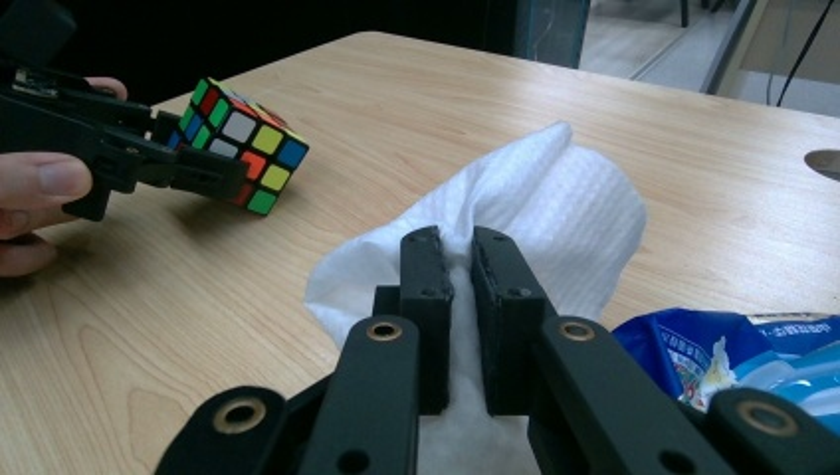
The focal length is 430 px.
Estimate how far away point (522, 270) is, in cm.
8.5
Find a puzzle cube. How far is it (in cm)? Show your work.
Pixel: (228, 125)
Opposite edges: (185, 114), (287, 179)
Size in pixels = sqrt((287 - 185)^2 + (179 - 114)^2) = 121 px
Real size ≈ 7.2 cm
Distance = focal length * real size / size in pixels = 430 * 7.2 / 121 = 25.6 cm
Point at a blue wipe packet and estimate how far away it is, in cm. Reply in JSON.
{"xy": [708, 351], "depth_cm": 14.6}
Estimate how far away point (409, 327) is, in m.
0.071
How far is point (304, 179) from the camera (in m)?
0.318
